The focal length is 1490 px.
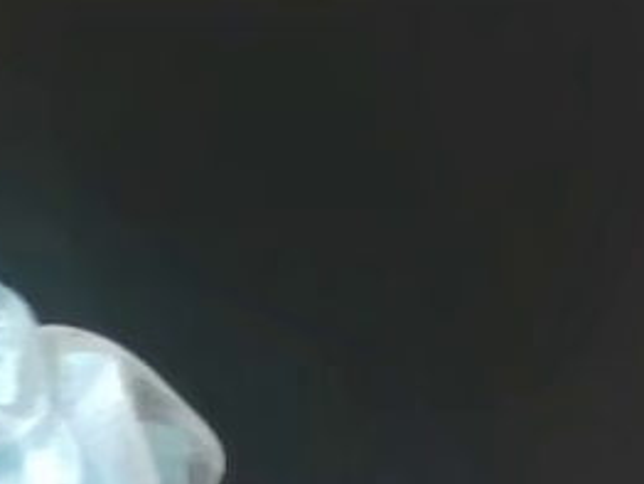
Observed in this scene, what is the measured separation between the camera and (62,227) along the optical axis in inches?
18.95

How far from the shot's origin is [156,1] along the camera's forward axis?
571 millimetres

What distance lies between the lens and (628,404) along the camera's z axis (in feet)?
1.469

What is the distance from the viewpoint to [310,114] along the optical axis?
530mm

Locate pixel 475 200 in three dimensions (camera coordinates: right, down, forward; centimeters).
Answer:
(5.1, -1.4, 50.5)

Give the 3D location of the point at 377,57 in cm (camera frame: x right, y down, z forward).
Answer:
(2.0, -6.7, 55.6)

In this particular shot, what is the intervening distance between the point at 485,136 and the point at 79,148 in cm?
14.1

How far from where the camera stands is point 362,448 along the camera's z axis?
428 millimetres

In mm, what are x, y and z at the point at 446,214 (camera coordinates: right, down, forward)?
(41, -9, 499)

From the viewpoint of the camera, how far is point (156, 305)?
1.511 feet

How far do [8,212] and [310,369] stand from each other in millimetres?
116

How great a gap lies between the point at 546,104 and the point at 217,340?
0.165 meters

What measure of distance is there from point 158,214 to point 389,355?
3.64 inches

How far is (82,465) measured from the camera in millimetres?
339

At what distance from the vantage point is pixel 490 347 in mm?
460

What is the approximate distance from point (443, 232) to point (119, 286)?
0.108 meters

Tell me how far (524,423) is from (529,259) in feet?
0.224

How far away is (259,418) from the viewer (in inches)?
17.02
